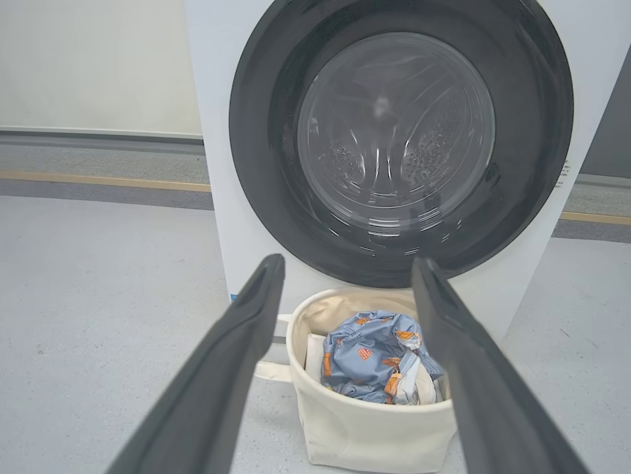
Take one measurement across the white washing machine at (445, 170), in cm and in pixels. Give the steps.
Physical size: about 59.7 cm
Edges: (208, 170), (578, 170)
Size in the image = 578 - 208 = 370 px
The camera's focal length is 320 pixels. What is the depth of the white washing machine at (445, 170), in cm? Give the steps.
Depth = focal length * physical size / size in the image = 320 * 59.7 / 370 = 51.6 cm
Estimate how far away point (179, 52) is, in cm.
125.3
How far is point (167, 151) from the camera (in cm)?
142.2
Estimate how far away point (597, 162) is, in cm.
146.1
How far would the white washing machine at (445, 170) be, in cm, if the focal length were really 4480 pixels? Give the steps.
Depth = focal length * physical size / size in the image = 4480 * 59.7 / 370 = 722.9 cm
